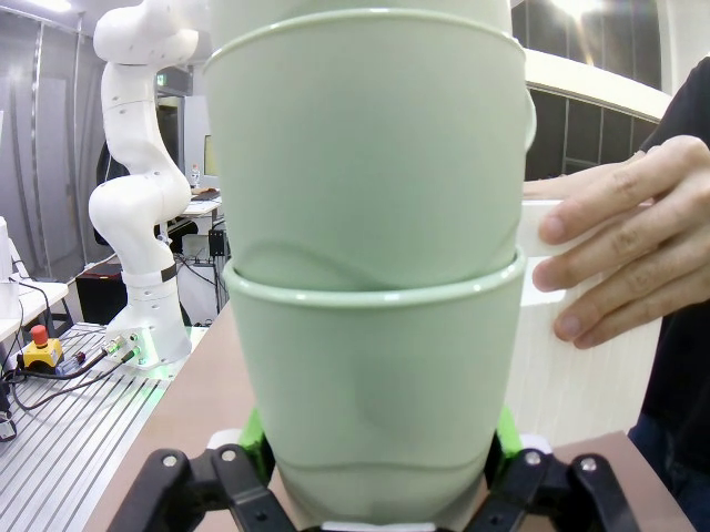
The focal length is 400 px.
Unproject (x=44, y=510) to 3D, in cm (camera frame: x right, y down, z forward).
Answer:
(-45.4, 33.8, 38.2)

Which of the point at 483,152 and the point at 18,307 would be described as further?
the point at 18,307

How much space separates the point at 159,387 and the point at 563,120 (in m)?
6.114

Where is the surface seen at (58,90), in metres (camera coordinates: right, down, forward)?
(-2.773, -1.780, 2.678)

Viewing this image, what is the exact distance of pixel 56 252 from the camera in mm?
3102

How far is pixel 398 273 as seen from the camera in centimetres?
7.1

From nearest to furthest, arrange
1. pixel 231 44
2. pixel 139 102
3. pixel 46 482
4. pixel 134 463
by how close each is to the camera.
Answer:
pixel 231 44 → pixel 134 463 → pixel 46 482 → pixel 139 102

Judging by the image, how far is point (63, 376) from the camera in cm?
66.4

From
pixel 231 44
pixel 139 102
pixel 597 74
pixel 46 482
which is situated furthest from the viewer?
pixel 597 74

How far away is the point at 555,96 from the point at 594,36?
1.210 m

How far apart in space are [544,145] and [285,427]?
6184 millimetres

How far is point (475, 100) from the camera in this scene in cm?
6.4

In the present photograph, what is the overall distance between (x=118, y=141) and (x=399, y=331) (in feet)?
2.564

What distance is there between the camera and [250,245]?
77mm

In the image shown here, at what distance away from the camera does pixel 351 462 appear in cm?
8.7

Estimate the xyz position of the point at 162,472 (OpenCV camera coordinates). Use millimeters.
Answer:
(-48, 48, 83)

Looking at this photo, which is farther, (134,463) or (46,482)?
(46,482)

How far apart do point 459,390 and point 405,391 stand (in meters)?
0.013

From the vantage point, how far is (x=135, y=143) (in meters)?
0.649

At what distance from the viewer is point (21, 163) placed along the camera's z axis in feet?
7.919

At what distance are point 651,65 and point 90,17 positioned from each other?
287.65 inches

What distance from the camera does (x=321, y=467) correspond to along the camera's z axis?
0.297 feet

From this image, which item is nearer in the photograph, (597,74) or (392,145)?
(392,145)
